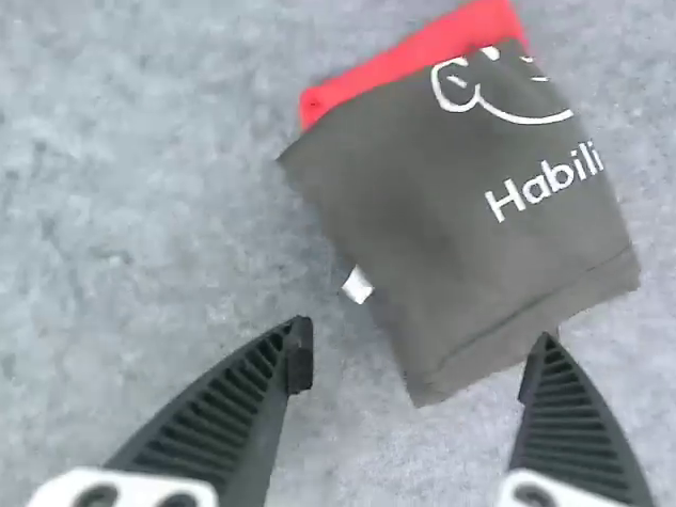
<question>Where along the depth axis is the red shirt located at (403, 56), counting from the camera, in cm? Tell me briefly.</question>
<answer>Approximately 26.6 cm.</answer>
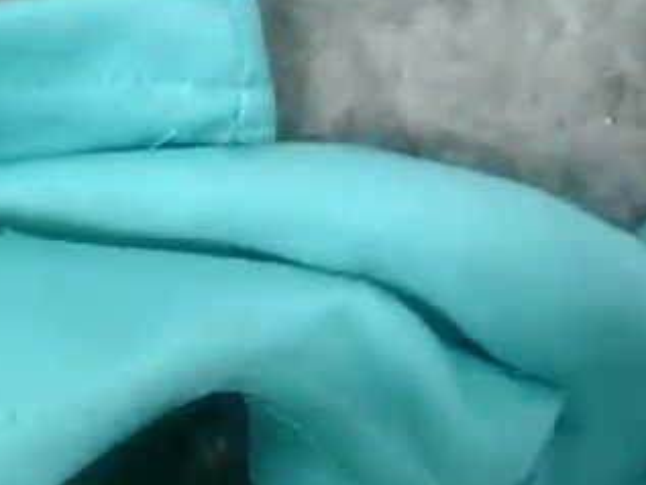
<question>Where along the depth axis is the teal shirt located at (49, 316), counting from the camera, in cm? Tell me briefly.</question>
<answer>Approximately 11.1 cm.</answer>
